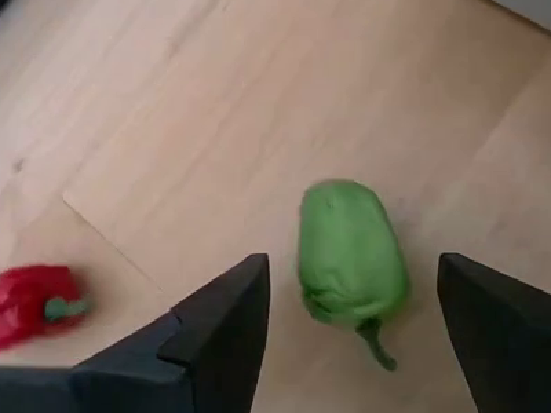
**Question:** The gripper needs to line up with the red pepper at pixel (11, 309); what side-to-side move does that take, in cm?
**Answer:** 9 cm to the left.

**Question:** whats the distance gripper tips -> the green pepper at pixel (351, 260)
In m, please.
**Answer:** 0.01 m.

